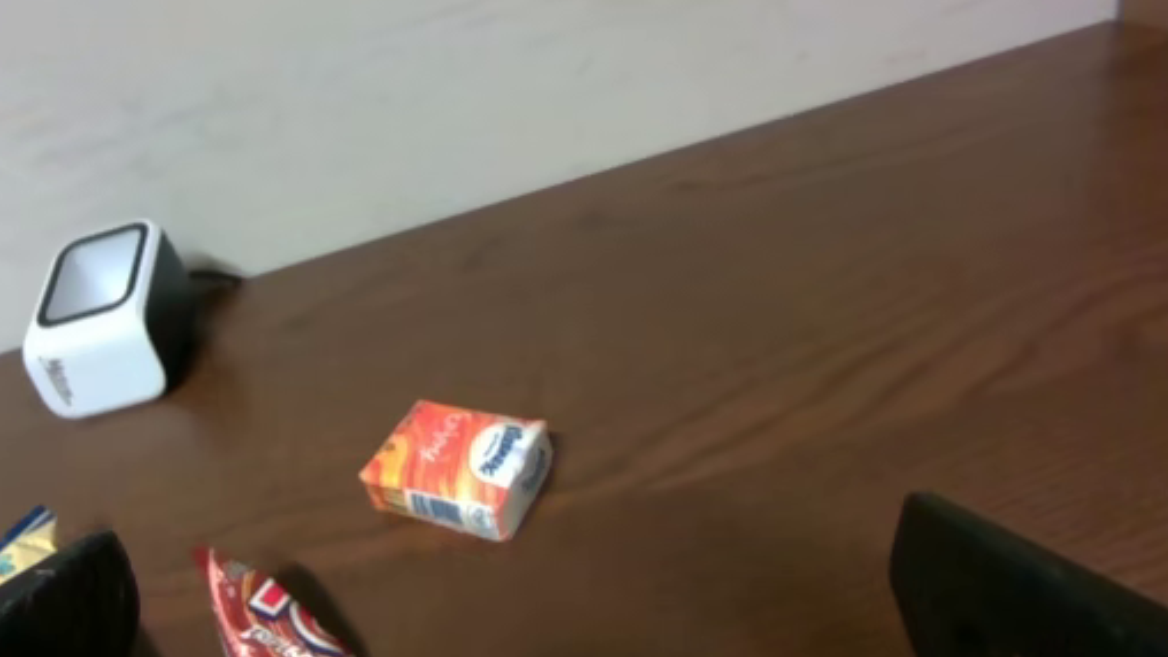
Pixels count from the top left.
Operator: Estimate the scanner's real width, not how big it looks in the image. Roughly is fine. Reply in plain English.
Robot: Approximately 5in.
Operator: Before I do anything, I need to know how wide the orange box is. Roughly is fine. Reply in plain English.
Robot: I'd say 2in.
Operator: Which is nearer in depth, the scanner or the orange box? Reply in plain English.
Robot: the orange box
